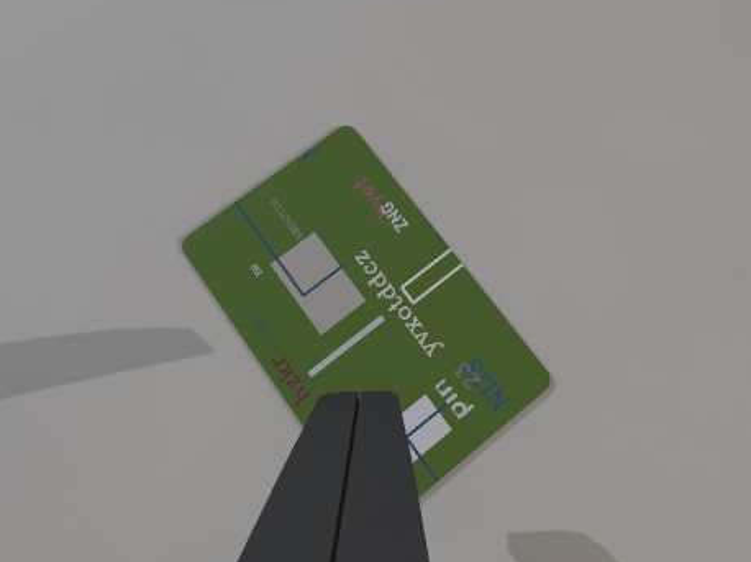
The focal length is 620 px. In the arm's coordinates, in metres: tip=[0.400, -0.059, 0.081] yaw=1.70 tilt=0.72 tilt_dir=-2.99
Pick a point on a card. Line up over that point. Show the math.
Card: pixel (364, 302)
Spot straight below the gripper: (374, 393)
Error right in the image ≈ -0.002 m
Error up in the image ≈ 0.022 m
Image right, in the arm's axes = (cos(yaw), sin(yaw)) = (cos(1.70), sin(1.70)) = (-0.129, 0.992)
Image up, in the arm's axes = (-sin(yaw), cos(yaw)) = (-0.992, -0.129)
Move = error right · image right + error up · image up = -0.002 · (-0.129, 0.992) + 0.022 · (-0.992, -0.129) = (-0.022, -0.005) m
New position = tip + move = (0.400, -0.059) + (-0.022, -0.005) = (0.378, -0.064) m
Length of the move = √((-0.022)² + (-0.005)²) = 0.023 m
Lined up already (within 0.02 m)? 0.023 ≥ 0.02, so no
